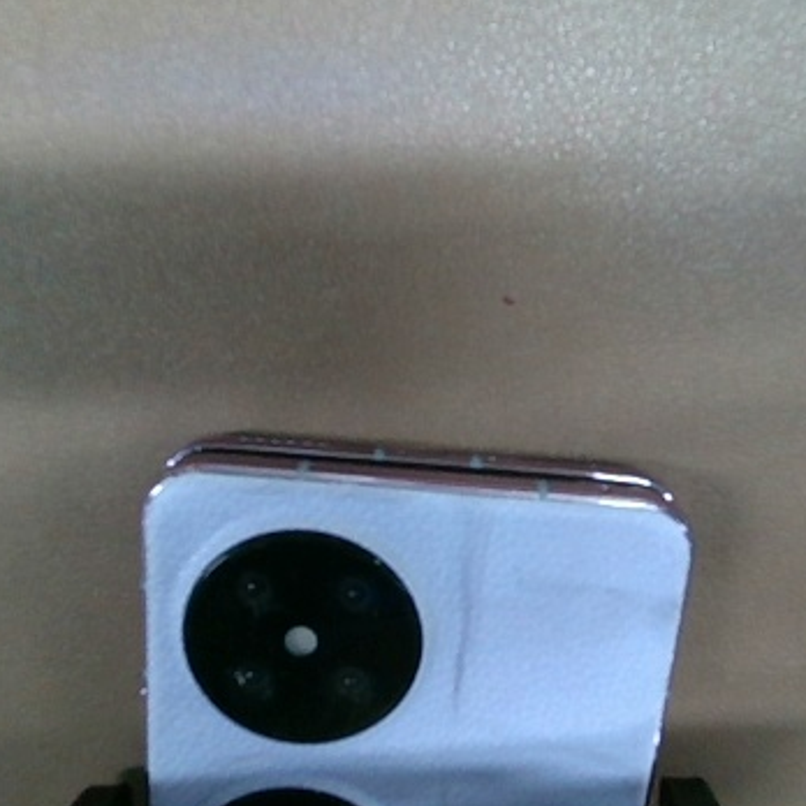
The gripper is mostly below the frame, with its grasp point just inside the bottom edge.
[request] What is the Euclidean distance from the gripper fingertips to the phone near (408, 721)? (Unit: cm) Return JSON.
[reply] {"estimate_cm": 4.7}
